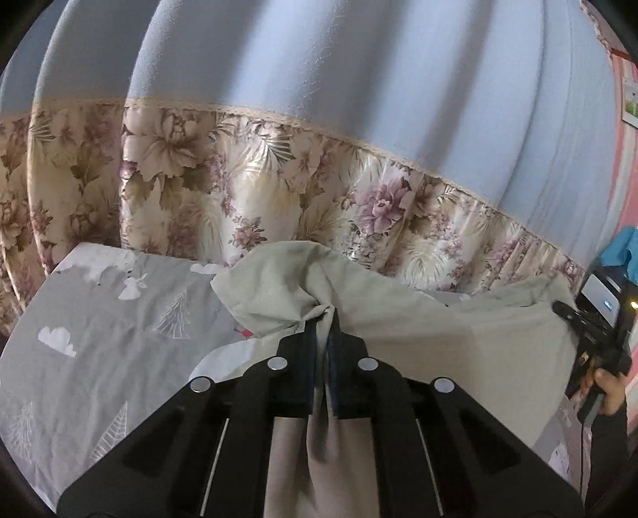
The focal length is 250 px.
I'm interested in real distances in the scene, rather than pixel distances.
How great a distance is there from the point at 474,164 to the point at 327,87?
1.240ft

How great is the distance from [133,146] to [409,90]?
46.7cm

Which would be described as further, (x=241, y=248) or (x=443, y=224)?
(x=443, y=224)

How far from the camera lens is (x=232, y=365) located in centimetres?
24.4

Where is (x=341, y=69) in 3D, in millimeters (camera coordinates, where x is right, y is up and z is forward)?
(34, 287, 300)

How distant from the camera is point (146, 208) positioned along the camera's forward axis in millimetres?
323

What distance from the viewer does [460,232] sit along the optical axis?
523 mm

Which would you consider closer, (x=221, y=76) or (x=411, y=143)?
(x=221, y=76)

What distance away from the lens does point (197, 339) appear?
25.6 cm

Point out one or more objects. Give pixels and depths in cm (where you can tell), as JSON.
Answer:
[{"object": "cream garment", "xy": [419, 319]}, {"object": "bed", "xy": [100, 339]}, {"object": "grey sheet", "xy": [120, 359], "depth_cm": 18.6}]

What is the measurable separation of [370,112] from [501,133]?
32.3 cm

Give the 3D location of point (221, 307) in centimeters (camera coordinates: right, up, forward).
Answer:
(-13.3, -7.1, 31.4)

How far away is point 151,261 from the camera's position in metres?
0.336

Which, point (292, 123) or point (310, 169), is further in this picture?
point (310, 169)

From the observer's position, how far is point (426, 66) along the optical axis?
321 millimetres

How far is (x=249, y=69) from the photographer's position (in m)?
0.286

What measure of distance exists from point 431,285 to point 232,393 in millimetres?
619

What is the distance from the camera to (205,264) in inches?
14.98
